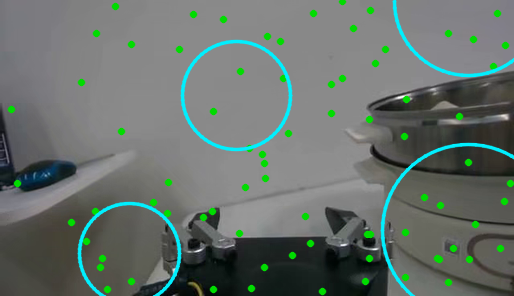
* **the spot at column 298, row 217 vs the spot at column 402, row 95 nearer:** spot at column 402, row 95
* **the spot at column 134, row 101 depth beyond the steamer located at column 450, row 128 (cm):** 39.0
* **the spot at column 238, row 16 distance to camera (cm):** 62.2
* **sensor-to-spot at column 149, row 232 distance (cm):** 74.4
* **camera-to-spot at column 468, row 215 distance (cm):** 29.1
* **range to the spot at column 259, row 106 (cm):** 66.9
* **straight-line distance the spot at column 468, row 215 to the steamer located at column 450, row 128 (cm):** 10.2
